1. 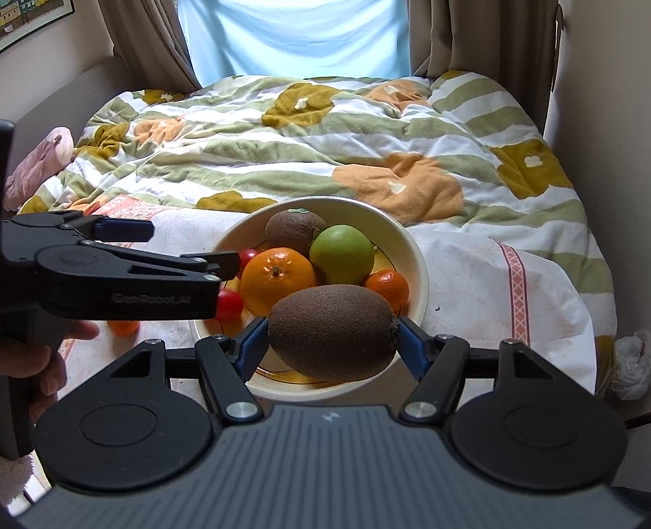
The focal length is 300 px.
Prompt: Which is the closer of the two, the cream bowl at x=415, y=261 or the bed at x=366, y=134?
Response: cream bowl

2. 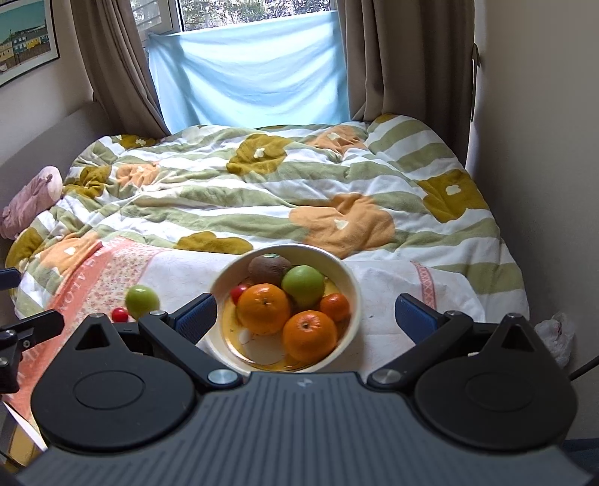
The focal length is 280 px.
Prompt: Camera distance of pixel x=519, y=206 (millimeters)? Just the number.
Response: 761

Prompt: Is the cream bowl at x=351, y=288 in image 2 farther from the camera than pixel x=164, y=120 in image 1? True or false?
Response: false

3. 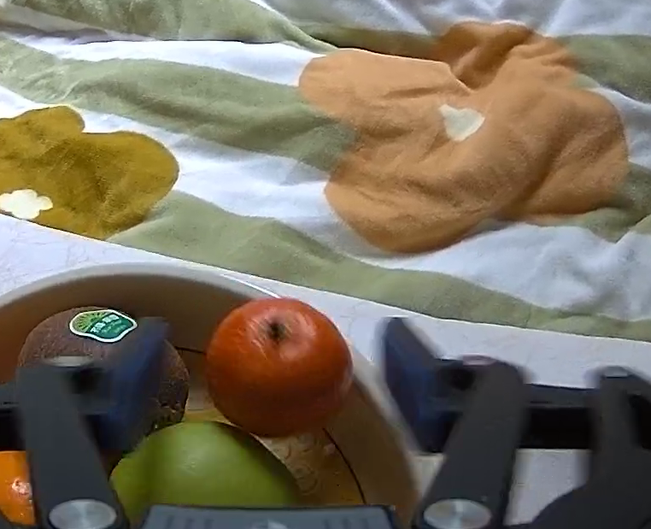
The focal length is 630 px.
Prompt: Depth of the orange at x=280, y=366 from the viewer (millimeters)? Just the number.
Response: 125

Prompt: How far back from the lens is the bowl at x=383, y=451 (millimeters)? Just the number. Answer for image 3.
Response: 175

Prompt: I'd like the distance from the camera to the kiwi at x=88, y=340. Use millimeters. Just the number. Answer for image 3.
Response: 176

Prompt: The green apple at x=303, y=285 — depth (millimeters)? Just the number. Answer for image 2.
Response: 323

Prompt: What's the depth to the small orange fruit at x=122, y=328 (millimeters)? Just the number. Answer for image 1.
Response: 241

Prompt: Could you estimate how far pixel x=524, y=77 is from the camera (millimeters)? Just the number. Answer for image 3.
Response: 514

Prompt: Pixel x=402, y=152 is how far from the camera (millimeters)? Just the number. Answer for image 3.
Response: 491

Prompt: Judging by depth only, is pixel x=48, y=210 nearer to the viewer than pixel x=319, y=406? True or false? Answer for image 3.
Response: false

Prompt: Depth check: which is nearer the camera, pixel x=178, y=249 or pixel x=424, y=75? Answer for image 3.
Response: pixel x=178, y=249

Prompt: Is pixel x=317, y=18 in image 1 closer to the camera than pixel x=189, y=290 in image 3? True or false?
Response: false

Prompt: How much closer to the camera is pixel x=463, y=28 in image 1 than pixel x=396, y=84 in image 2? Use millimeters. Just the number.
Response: 248

